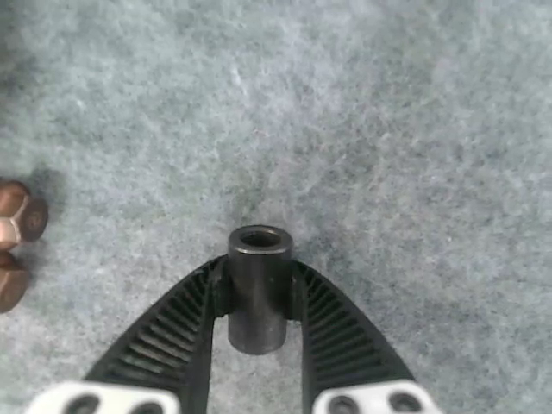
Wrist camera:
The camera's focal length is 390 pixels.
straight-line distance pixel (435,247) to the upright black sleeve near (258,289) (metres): 0.062
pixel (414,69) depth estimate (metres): 0.121
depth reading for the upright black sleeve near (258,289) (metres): 0.110
